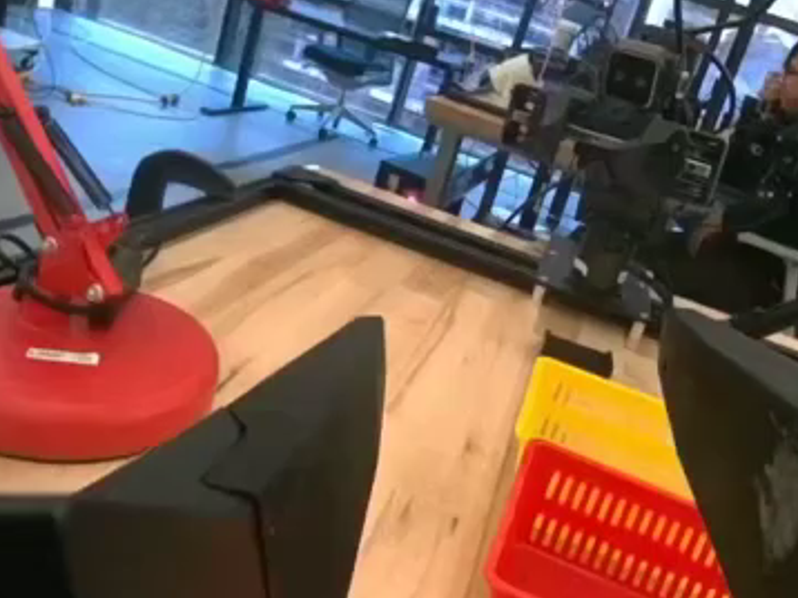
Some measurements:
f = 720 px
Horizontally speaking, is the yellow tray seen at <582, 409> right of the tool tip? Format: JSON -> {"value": true}
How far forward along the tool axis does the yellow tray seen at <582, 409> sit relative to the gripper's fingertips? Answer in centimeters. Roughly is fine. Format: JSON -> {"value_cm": 31}
